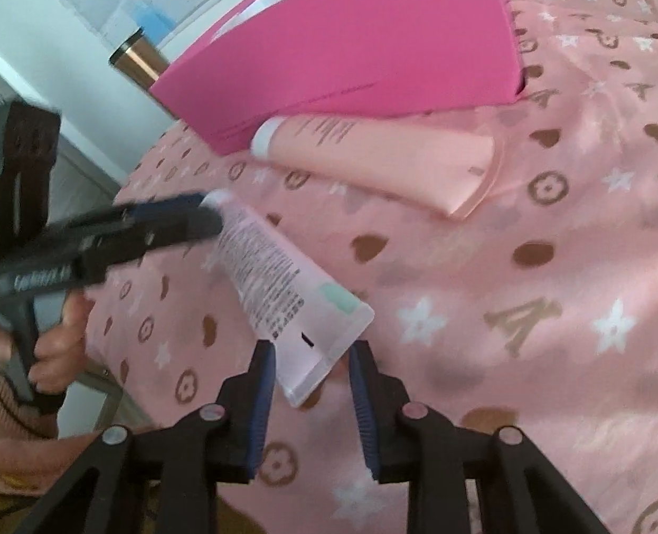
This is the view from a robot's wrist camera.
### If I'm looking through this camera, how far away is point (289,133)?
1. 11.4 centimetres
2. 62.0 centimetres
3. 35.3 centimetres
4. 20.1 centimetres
4. 20.1 centimetres

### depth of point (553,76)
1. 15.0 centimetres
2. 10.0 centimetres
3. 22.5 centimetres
1. 15.0 centimetres

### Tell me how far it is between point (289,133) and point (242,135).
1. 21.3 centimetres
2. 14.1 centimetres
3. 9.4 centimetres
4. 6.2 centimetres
3. 9.4 centimetres

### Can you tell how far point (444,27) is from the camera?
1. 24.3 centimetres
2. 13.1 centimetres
2. 13.1 centimetres

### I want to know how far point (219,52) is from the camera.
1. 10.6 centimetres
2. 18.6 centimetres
2. 18.6 centimetres

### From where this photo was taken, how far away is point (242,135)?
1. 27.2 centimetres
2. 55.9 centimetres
1. 27.2 centimetres

